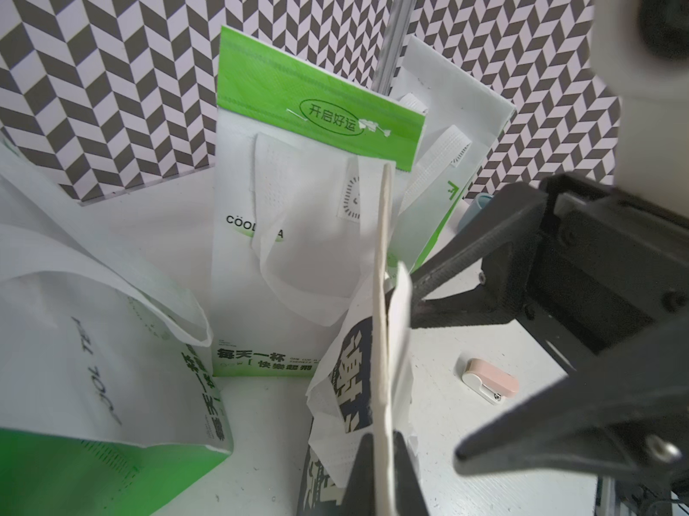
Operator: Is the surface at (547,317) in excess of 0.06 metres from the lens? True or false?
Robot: true
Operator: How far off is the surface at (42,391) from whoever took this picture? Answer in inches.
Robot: 3.9 inches
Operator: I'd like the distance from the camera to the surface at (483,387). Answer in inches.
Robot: 14.0 inches
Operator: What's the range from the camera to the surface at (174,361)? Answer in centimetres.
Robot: 21.9 centimetres
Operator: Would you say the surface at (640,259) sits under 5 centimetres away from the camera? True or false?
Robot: false
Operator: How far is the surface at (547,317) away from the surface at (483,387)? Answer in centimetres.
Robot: 28.0 centimetres
